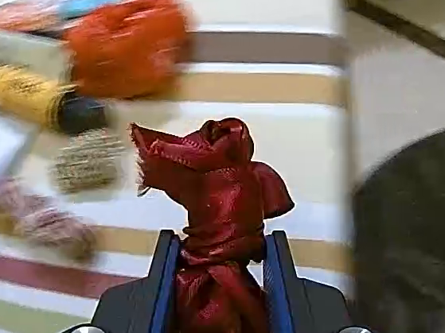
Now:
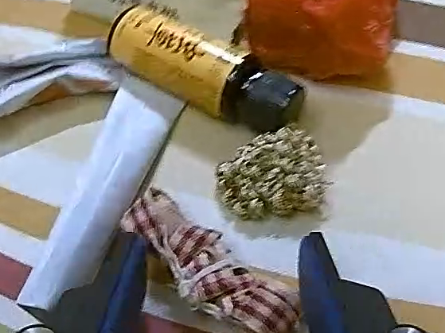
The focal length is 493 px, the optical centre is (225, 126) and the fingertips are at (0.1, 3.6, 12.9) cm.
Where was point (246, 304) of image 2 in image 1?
[53, 235]
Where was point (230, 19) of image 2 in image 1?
[62, 65]
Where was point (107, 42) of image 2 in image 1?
out of view
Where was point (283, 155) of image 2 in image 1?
[85, 148]
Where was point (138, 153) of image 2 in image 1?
[3, 160]
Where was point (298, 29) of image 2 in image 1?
[100, 66]
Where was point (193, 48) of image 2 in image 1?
[34, 89]
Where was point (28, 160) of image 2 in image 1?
out of view
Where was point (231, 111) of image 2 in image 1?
[62, 126]
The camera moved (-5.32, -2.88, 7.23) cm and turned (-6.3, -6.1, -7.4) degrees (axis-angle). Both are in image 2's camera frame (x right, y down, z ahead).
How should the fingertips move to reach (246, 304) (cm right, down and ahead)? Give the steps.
Match in image 1: (53, 235)
Lens distortion: noticeable, but triangulation still works here
Without the rotation = (53, 235) rotated by (6.3, 6.1, 7.4) degrees = (104, 158)
Disparity in y = 158 - 304 = -146 px
Pixels from centre = 158 - 126 = 32 px
Depth = (focal length * move down - pixels from centre * move ahead) / disparity = (493 * (-2.88) - 32 * 7.23) / (-146) = (-1419.84 - 231.36) / (-146) = -1651.2 / (-146) = 11.3 cm
Right of the camera ~ 0.5 cm
Down from the camera ~ 4.3 cm
From the fingertips = (right, down, depth) - fingertips = (0.5, 4.3, 11.3) - (0.1, 3.6, 12.9) = (0.4, 0.7, -1.6) cm
If I closed now, would that point be between the fingertips? yes
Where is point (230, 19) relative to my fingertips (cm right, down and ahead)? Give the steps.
Match in image 1: (62, 65)
Lens distortion: too large to triangulate
Estimated depth ~ 17.0 cm
Right of the camera = (x - centre x) * depth / focal length = (230 - 225) * 17.0 / 493 = 0.2 cm
Down from the camera = (y - centre y) * depth / focal length = (19 - 126) * 17.0 / 493 = -3.7 cm
From the fingertips = (right, down, depth) - fingertips = (0.2, -3.7, 17.0) - (0.1, 3.6, 12.9) = (0.1, -7.3, 4.1) cm
If I closed now, would that point be between the fingertips? no
